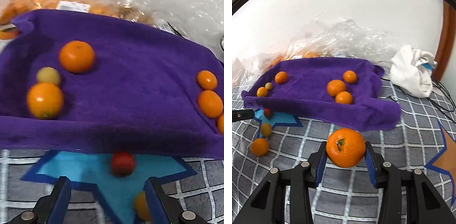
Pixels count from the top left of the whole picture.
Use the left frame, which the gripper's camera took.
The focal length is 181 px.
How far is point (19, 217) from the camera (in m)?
0.070
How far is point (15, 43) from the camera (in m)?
0.160
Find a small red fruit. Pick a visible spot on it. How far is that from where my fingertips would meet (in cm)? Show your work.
Where the fingertips would meet: at (108, 181), depth ~ 13.1 cm
Small red fruit: at (123, 163), depth ~ 14.9 cm
Ahead = object depth - fingertip depth = 14.9 - 13.1 = 1.8 cm
Right of the fingertips ~ 1.3 cm
Down from the fingertips ~ -1.1 cm
Total distance = sqrt(ahead**2 + right**2 + down**2) = sqrt(1.8**2 + 1.3**2 + (-1.1)**2) = 2.5 cm
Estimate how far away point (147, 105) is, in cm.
20.9
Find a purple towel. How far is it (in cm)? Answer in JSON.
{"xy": [126, 107], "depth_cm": 19.9}
